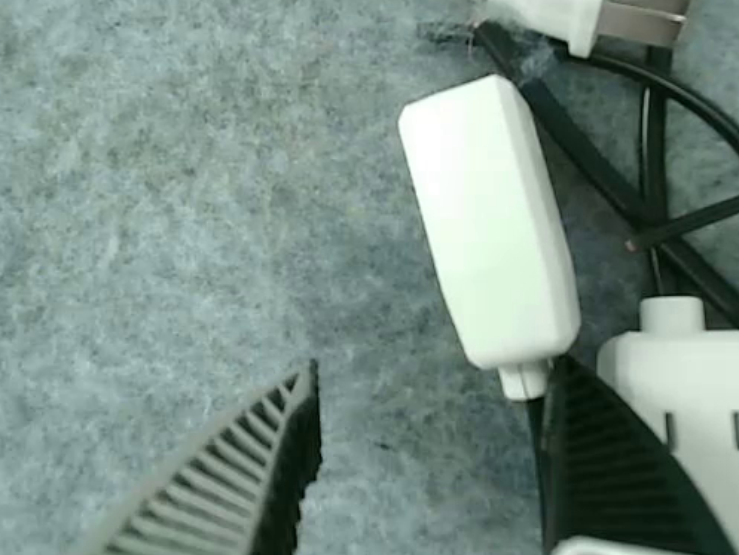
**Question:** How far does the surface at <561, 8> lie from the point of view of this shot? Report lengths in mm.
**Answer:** 126 mm

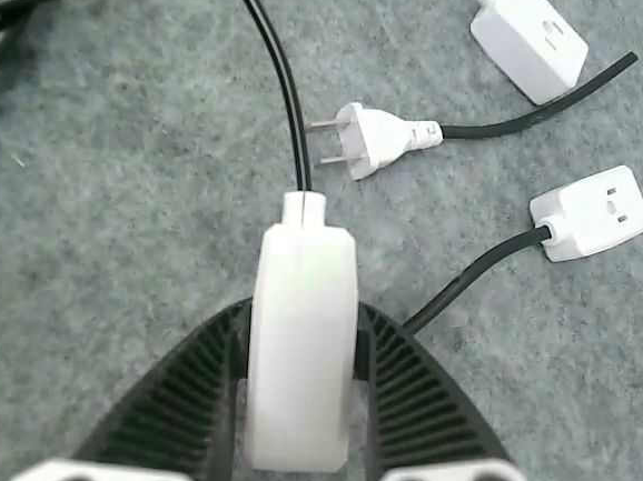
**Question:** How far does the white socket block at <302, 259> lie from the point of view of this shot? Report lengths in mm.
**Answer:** 120 mm

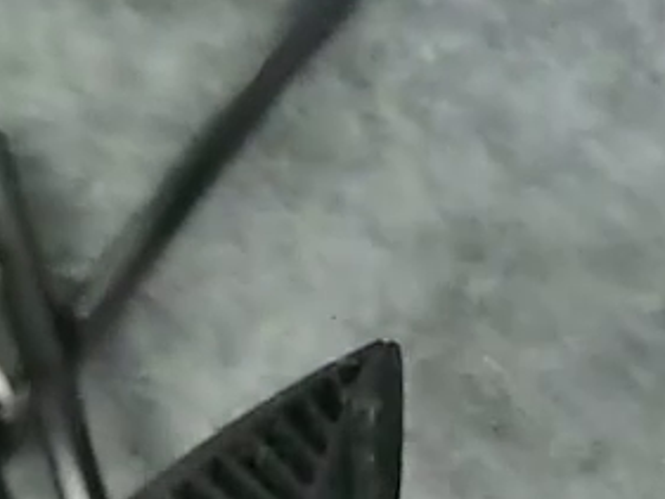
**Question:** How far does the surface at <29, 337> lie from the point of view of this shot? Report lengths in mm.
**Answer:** 134 mm

